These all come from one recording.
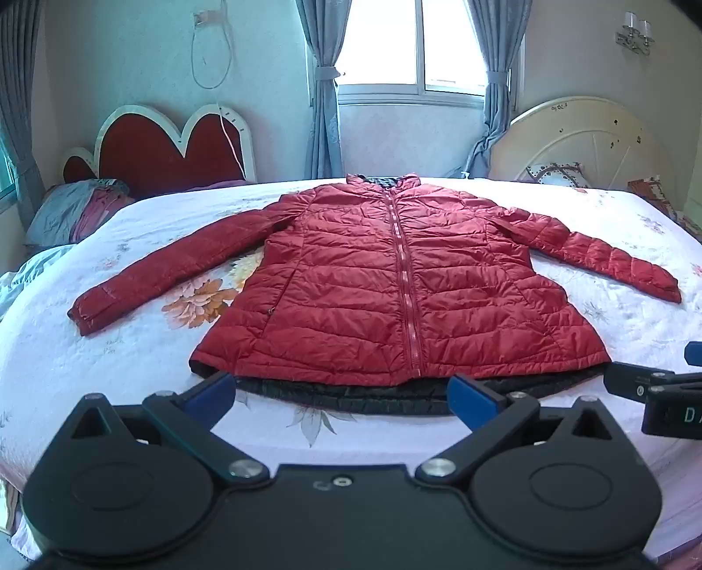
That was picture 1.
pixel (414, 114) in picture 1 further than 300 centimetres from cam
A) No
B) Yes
A)

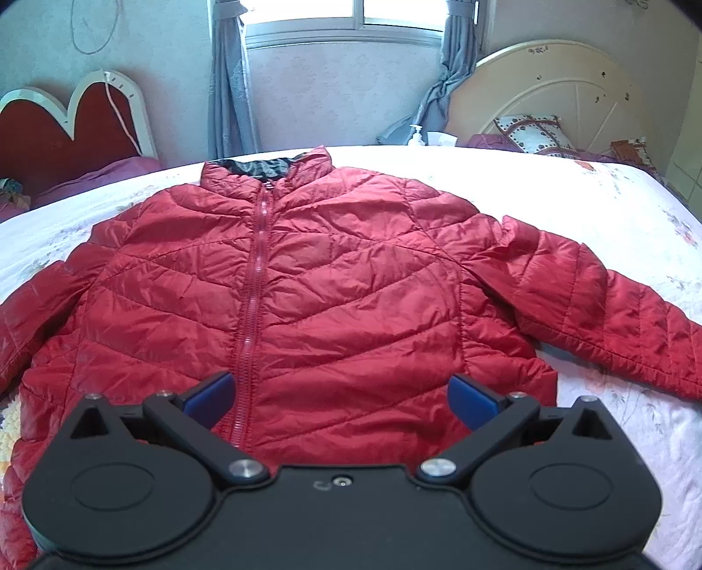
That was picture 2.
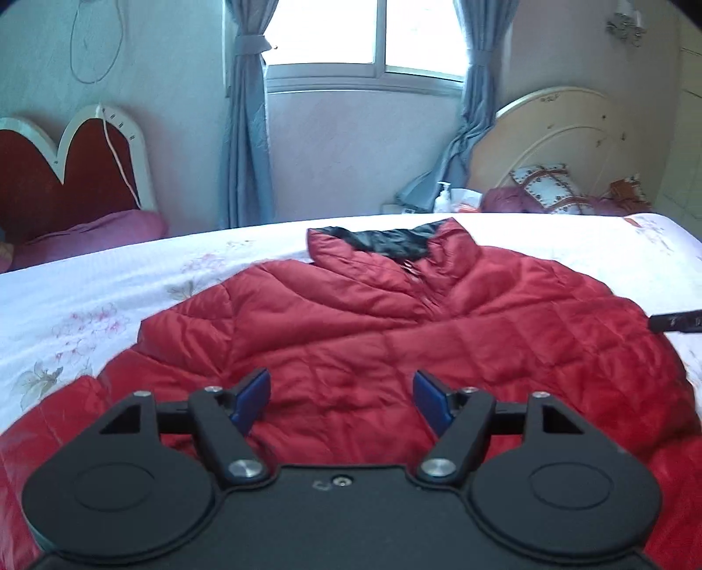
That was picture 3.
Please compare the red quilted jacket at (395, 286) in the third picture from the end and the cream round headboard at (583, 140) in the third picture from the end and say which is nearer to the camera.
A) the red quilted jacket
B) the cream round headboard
A)

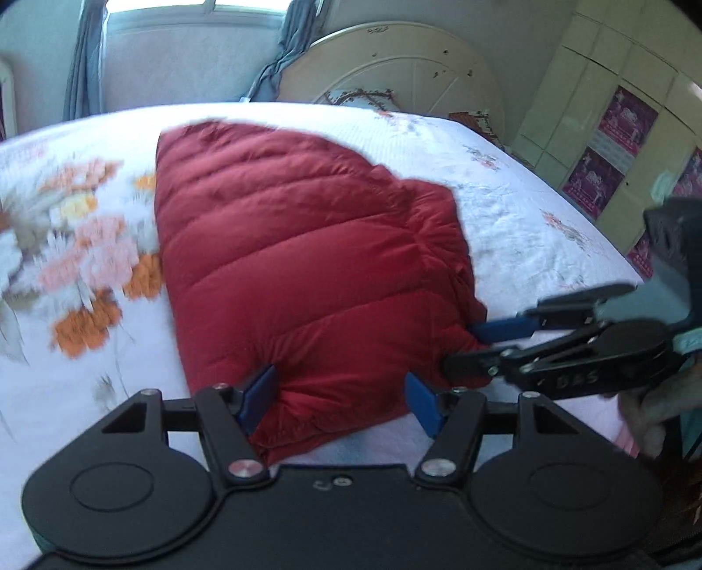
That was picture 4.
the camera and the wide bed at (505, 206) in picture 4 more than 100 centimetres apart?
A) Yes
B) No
B)

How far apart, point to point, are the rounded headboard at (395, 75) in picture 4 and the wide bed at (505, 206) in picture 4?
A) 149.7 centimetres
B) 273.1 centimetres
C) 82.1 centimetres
A)

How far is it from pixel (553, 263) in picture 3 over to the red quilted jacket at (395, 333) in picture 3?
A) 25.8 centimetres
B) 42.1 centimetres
A)

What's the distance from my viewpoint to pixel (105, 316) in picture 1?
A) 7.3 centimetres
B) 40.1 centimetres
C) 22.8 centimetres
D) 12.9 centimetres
B)

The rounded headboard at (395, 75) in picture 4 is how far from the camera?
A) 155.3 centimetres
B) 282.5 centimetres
A)

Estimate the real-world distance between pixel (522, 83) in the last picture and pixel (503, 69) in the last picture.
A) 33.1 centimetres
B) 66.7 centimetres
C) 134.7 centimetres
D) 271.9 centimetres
A)

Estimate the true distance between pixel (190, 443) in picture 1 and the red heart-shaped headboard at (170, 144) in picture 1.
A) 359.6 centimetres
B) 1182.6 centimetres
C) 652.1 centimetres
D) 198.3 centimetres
D)

